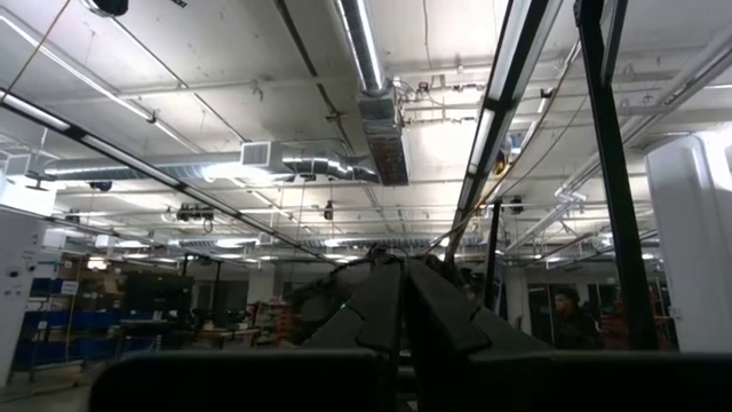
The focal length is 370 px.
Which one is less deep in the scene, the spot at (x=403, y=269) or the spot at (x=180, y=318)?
the spot at (x=403, y=269)

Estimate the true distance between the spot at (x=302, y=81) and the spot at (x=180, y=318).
3.43 m

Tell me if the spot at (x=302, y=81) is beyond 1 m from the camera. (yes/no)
yes

